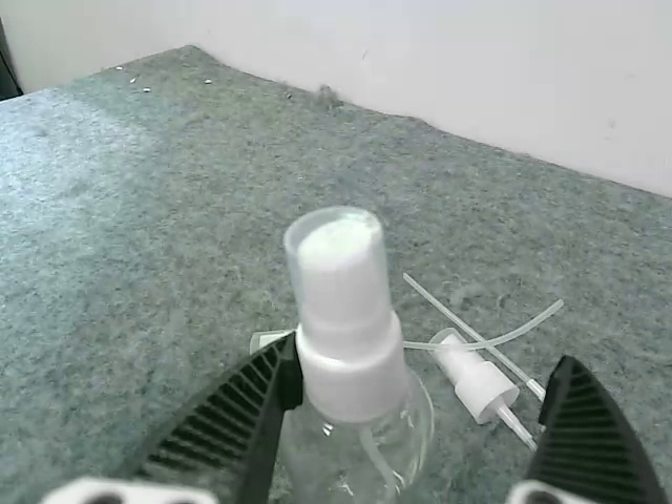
Operator: The point at x=567, y=414 or the point at x=77, y=393: which one is nearer the camera?
Robot: The point at x=567, y=414.
Operator: Is the point at x=245, y=87 more than 0.27 m from where the picture was taken? Reply YES or NO.
Robot: YES.
Operator: Give the depth of the point at x=71, y=390 relative to the camera.
Robot: 0.228 m.
Operator: The point at x=436, y=46 is less than 0.6 m from camera, true? Reply YES or NO.
Robot: YES.
Operator: Seen from the camera, which is farther off, the point at x=212, y=252 or the point at x=568, y=477?
Robot: The point at x=212, y=252.
Operator: how far apart the point at x=568, y=477 and the point at x=567, y=414
Robot: 0.018 m.
